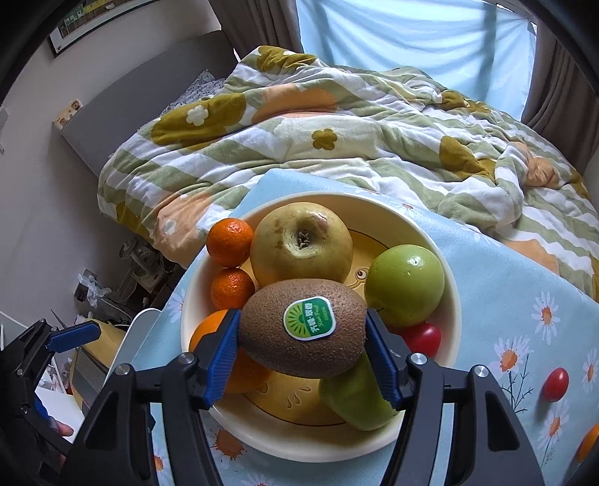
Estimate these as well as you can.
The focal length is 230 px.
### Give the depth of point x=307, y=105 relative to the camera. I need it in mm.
602 mm

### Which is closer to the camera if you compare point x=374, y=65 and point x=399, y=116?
point x=399, y=116

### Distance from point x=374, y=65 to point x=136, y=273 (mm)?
1732 mm

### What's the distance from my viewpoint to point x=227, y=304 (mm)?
157 mm

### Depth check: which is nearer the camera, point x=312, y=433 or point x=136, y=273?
point x=312, y=433

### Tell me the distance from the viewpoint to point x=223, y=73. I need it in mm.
982 mm

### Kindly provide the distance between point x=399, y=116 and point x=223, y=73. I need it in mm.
1090 mm

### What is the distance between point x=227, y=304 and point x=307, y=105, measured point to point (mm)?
674 mm

